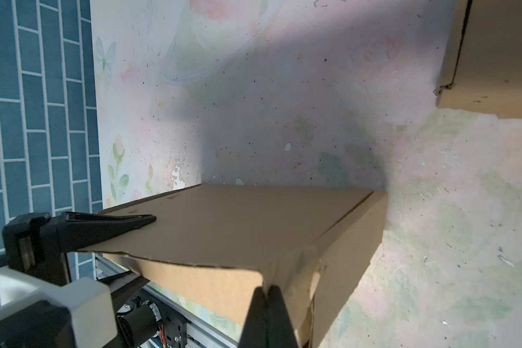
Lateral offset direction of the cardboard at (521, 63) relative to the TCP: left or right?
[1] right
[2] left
1

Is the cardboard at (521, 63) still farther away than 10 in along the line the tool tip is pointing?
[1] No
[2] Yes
1

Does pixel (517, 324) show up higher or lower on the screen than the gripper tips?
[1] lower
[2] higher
1

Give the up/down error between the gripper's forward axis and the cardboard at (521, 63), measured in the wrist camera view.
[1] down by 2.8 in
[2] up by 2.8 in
2

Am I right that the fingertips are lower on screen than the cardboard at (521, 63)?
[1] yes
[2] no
1

